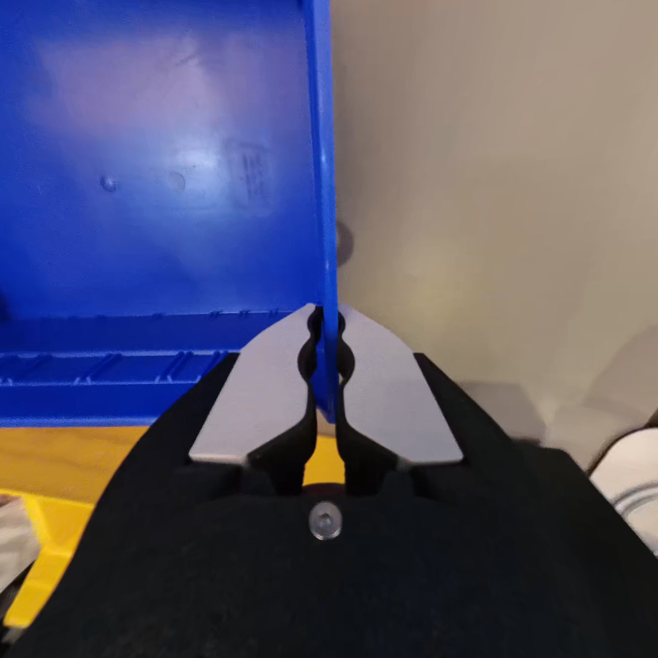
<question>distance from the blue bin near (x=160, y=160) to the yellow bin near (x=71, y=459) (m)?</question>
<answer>0.211 m</answer>
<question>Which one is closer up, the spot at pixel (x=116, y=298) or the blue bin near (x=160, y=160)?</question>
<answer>the blue bin near (x=160, y=160)</answer>
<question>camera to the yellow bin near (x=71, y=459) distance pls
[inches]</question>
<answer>7.7 in</answer>
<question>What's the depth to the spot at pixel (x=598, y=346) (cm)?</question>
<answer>22.1 cm</answer>
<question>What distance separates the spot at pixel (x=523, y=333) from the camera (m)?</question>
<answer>0.218 m</answer>
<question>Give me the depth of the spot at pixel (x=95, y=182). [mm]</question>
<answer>172 mm</answer>
